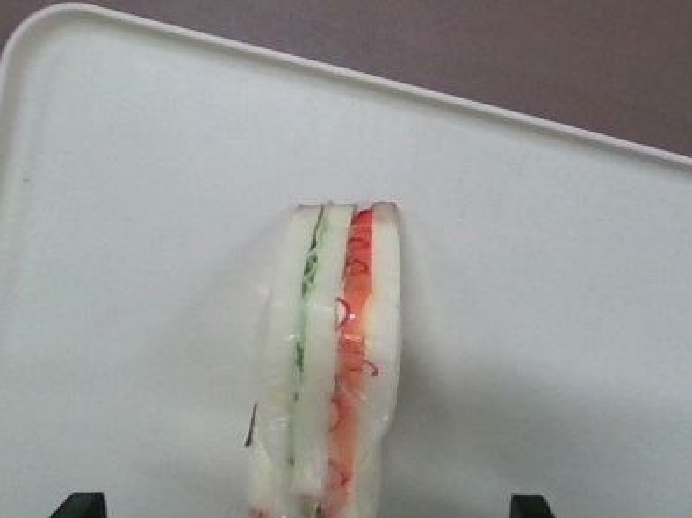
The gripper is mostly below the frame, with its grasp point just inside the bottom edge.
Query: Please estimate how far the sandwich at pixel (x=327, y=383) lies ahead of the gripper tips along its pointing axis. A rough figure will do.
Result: 0.08m
